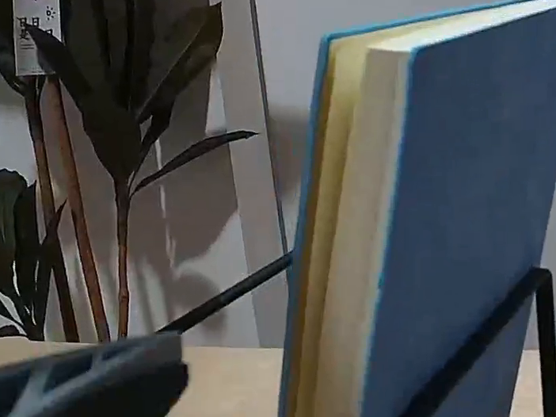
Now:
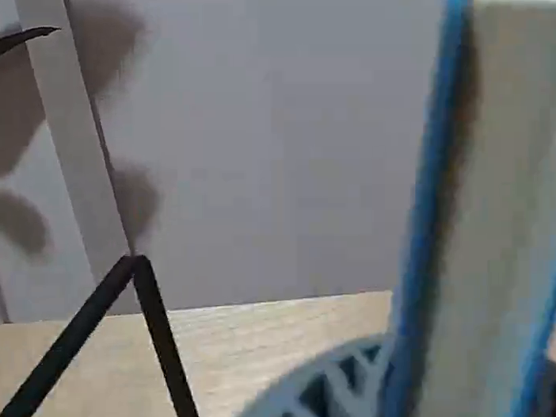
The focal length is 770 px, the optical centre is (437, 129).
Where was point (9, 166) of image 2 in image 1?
[202, 250]
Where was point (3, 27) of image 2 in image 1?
[211, 129]
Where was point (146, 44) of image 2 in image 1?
hidden
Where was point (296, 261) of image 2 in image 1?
hidden
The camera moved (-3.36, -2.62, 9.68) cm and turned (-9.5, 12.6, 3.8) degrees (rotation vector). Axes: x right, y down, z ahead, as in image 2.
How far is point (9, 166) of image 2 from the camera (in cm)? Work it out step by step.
Match in image 1: (202, 250)
Lens distortion: too large to triangulate
Depth by eye ≈ 124.4 cm
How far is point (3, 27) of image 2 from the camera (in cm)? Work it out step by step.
Match in image 1: (211, 129)
Lens distortion: too large to triangulate
Depth by eye ≈ 115.9 cm
